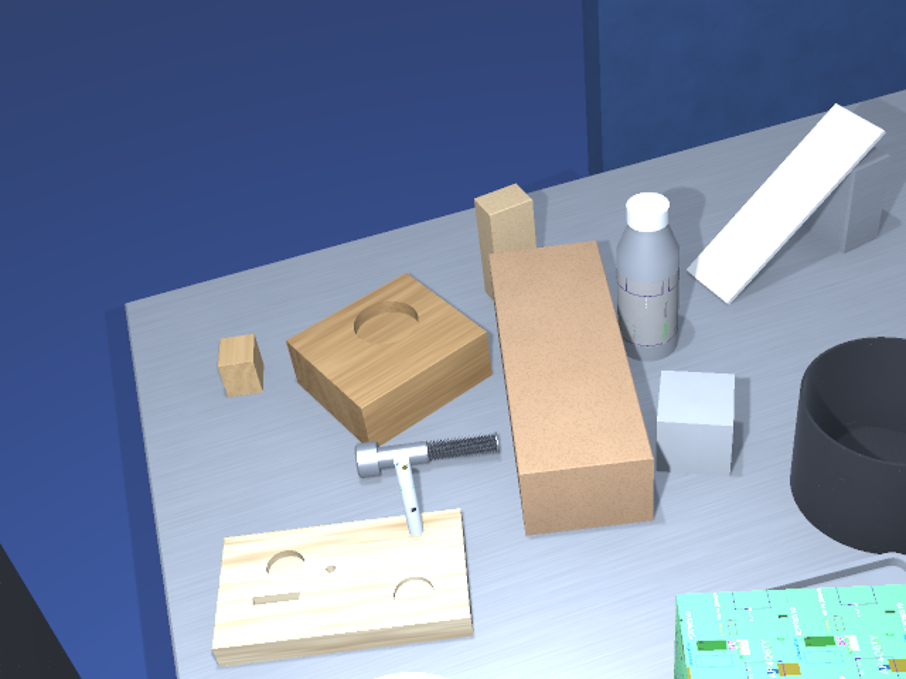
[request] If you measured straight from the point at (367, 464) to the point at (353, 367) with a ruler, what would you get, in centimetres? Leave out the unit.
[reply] 8
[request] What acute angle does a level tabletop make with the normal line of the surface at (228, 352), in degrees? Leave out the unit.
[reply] 90
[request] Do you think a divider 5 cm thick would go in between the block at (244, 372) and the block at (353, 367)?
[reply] No
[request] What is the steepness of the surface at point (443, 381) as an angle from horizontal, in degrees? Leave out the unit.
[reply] 90
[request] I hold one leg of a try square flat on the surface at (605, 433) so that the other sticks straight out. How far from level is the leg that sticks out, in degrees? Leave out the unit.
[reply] 90
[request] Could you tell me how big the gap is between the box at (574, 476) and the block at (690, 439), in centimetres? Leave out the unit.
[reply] 1
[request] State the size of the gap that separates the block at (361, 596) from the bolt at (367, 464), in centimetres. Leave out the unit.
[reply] 5
